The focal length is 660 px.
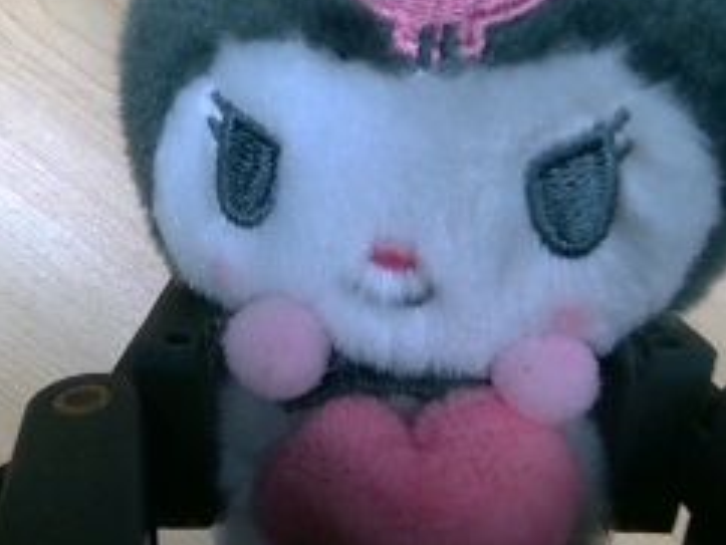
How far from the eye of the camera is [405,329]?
0.07 meters

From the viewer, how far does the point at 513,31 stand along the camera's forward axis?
6.4 centimetres

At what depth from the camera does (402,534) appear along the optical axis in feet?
0.22

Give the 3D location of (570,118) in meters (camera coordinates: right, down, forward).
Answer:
(0.021, -0.015, 0.066)

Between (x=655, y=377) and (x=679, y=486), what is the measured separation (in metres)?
0.01

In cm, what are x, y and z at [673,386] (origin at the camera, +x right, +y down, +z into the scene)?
(3.6, 1.3, 7.7)

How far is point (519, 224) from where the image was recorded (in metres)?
0.07

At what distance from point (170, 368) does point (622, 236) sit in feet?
0.17

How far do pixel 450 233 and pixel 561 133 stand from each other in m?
0.01

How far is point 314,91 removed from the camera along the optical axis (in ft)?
0.22

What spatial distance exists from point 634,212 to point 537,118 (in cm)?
1.5

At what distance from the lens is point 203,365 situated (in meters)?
0.08

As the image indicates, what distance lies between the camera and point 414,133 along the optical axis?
0.220 feet

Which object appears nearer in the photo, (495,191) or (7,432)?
(495,191)

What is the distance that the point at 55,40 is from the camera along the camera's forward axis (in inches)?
6.21

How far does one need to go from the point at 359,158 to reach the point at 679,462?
53 millimetres

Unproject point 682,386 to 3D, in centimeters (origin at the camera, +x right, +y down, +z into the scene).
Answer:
(3.7, 1.3, 7.7)

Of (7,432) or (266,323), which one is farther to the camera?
(7,432)

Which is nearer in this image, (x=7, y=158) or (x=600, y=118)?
(x=600, y=118)

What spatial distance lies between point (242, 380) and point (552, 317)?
3.7 centimetres

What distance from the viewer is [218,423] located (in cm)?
7.9
